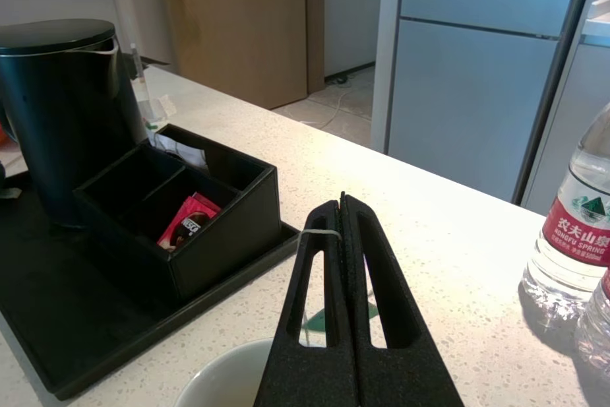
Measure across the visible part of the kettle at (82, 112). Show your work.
Real size ~ 12.0 cm
Endpoints: (13, 134), (134, 96)
Size in pixels = sqrt((134 - 13)**2 + (134 - 96)**2) = 127 px
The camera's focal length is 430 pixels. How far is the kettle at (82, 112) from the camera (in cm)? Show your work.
Distance = focal length * real size / size in pixels = 430 * 12.0 / 127 = 40.6 cm
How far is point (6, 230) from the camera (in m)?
0.46
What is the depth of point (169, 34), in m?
2.36
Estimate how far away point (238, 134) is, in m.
0.65
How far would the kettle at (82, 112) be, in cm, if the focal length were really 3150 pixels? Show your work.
Distance = focal length * real size / size in pixels = 3150 * 12.0 / 127 = 297.6 cm
